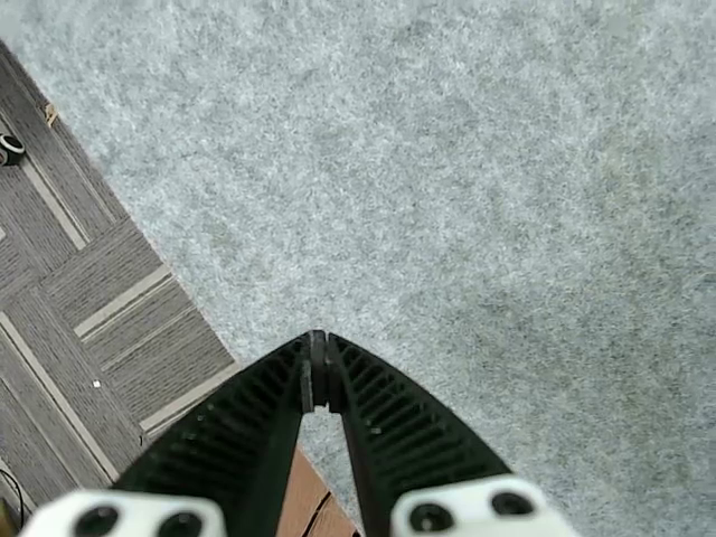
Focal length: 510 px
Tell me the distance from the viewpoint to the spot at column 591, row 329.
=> 19.6 centimeters
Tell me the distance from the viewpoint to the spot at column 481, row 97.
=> 18.6 centimeters
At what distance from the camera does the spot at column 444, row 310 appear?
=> 20.3 centimeters
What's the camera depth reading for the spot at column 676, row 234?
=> 18.5 centimeters
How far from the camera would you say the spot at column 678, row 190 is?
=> 18.2 centimeters
